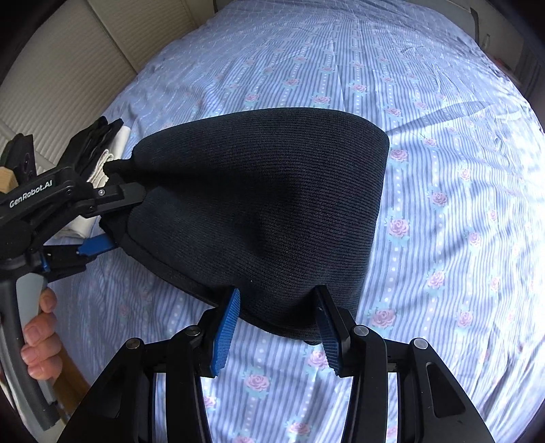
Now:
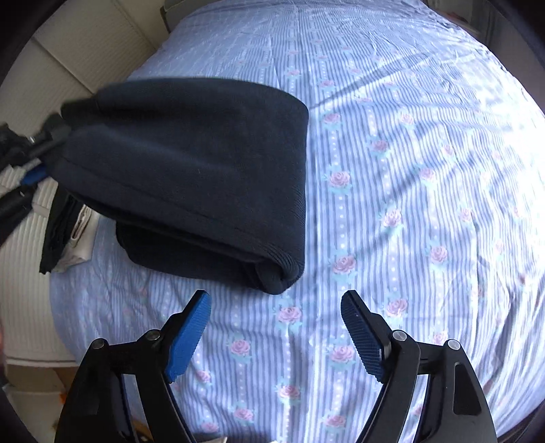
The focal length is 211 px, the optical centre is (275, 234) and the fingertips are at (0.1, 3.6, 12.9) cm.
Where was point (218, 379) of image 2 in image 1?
[224, 406]
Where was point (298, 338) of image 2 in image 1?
[325, 384]
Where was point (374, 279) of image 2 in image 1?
[407, 336]
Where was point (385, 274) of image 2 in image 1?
[417, 332]
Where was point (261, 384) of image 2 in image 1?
[271, 418]
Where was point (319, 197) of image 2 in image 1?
[376, 244]
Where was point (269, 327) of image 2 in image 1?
[296, 370]
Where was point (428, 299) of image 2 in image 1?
[446, 359]
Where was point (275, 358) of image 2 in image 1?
[294, 398]
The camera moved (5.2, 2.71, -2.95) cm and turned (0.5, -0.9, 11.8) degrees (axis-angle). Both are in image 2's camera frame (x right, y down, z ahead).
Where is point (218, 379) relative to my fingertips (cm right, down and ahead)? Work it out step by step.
Same point in image 1: (224, 406)
Lens distortion: too large to triangulate
Estimated depth ≈ 19.3 cm
Right of the camera ≈ -6.4 cm
Down from the camera ≈ 16.5 cm
Offset = (right, down, depth) − fingertips = (-6.4, 16.5, 19.3) − (0.1, 3.6, 12.9) = (-6.5, 12.9, 6.4) cm
Between the fingers? no
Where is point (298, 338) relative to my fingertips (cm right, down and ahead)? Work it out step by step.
Same point in image 1: (325, 384)
Lens distortion: too large to triangulate
Estimated depth ≈ 18.3 cm
Right of the camera ≈ 2.2 cm
Down from the camera ≈ 9.9 cm
Offset = (right, down, depth) − fingertips = (2.2, 9.9, 18.3) − (0.1, 3.6, 12.9) = (2.1, 6.3, 5.4) cm
Between the fingers? no
